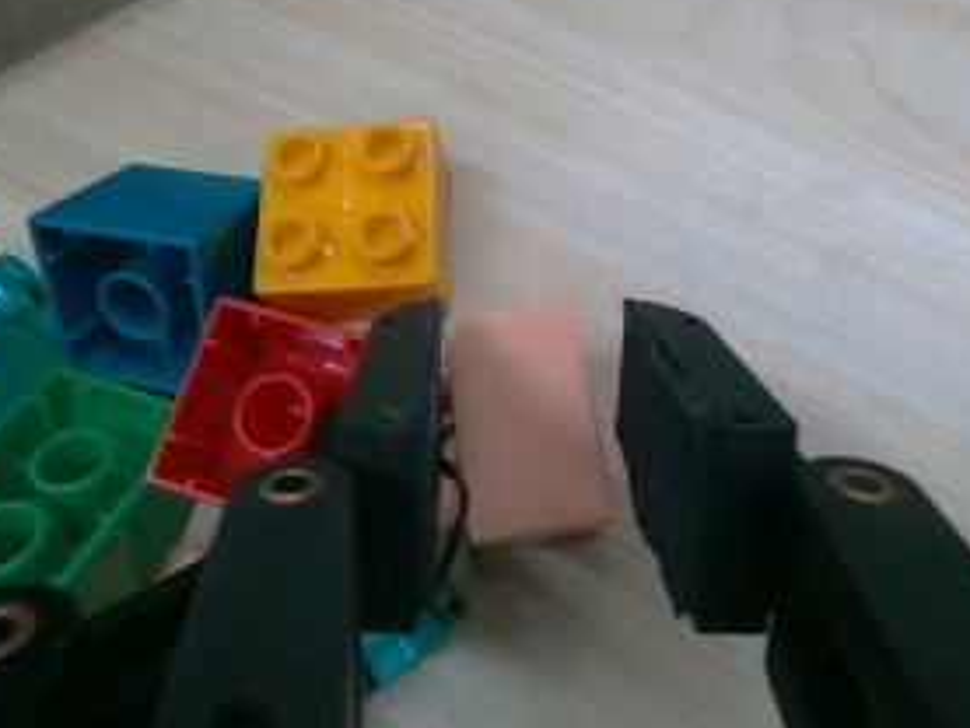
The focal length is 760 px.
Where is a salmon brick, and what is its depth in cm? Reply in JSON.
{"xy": [527, 418], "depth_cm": 9.4}
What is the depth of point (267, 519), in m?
0.07
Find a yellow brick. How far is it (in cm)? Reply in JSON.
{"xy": [351, 215], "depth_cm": 13.1}
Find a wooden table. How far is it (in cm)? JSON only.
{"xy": [957, 103], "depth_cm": 14.4}
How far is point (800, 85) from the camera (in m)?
0.15
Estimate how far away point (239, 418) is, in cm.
11.9
